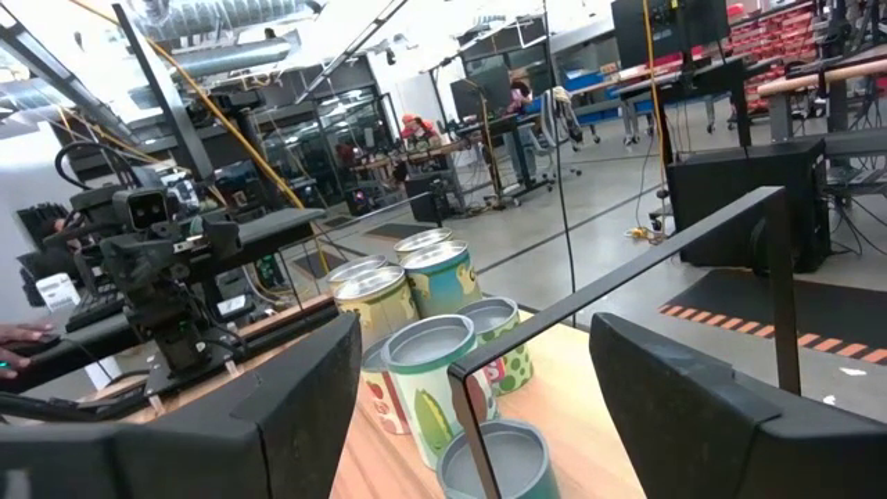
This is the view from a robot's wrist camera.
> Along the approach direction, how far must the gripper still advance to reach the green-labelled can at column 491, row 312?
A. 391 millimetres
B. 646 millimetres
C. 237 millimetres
C
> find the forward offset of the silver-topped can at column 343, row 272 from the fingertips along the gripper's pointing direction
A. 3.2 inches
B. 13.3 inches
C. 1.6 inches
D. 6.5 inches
B
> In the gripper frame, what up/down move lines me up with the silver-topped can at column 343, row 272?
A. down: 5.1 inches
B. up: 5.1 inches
A
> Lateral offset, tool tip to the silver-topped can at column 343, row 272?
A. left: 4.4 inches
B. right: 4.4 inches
A
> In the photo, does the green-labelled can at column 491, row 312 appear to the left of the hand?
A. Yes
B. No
B
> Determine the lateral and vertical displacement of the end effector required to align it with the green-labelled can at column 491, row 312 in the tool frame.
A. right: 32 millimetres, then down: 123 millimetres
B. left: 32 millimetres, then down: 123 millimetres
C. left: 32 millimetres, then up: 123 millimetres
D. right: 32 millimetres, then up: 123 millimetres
A
